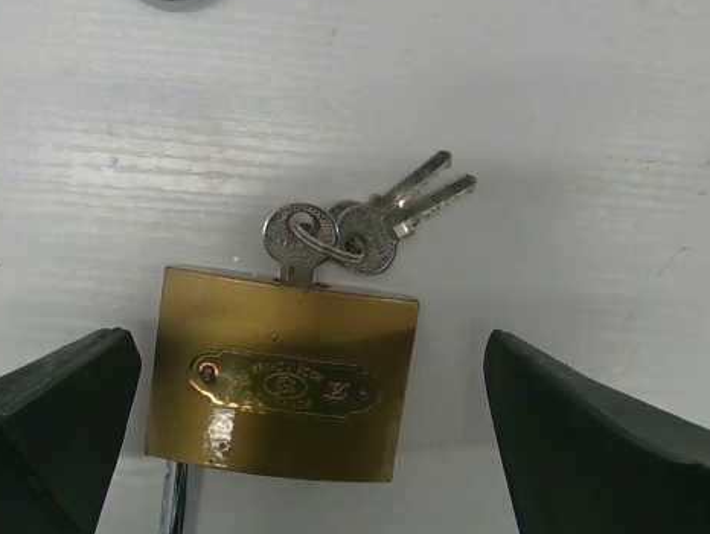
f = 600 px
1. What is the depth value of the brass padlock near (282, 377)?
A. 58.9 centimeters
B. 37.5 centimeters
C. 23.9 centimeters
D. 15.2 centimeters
D
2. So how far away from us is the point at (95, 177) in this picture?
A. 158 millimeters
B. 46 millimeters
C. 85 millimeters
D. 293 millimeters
A
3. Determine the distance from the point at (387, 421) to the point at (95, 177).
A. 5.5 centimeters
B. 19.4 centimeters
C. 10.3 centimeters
C
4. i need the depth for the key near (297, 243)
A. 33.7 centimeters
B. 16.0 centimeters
B
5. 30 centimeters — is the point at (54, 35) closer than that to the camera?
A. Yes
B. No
A
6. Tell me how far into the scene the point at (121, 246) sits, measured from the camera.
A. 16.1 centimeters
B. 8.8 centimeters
A
